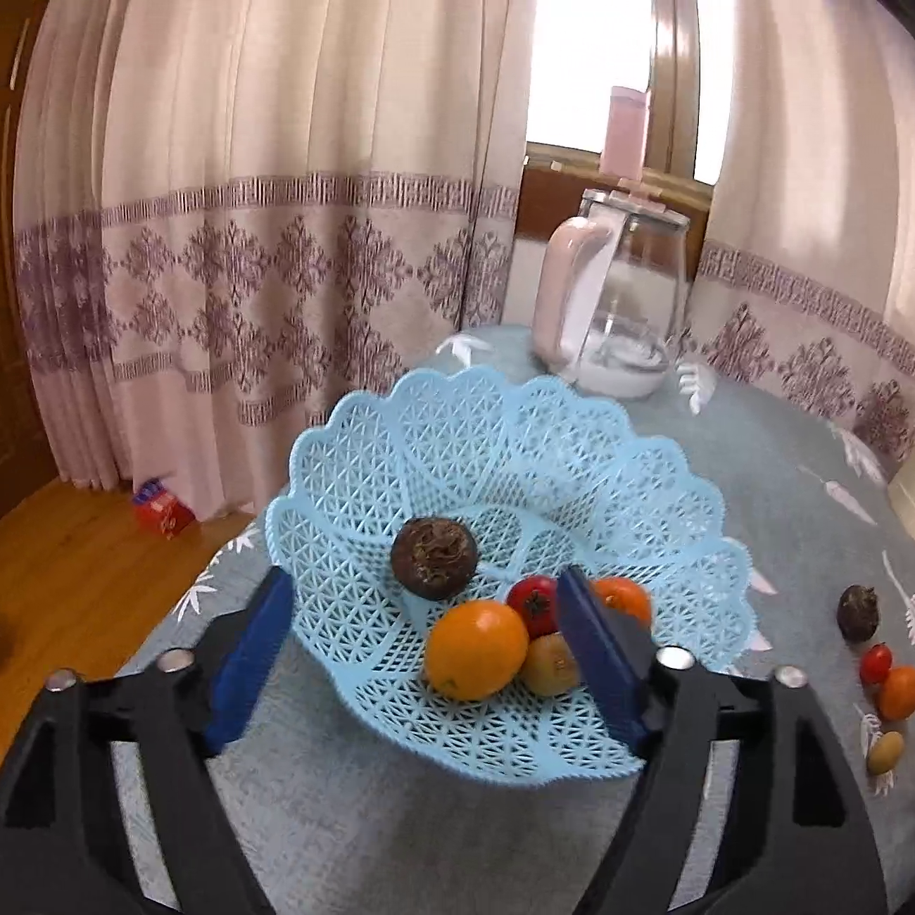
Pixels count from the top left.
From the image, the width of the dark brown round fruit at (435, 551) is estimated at 3.9 centimetres.
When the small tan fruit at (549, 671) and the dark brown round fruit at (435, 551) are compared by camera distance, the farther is the dark brown round fruit.
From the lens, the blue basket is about 25.3 centimetres away.
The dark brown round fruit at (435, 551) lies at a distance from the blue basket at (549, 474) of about 10.0 centimetres.
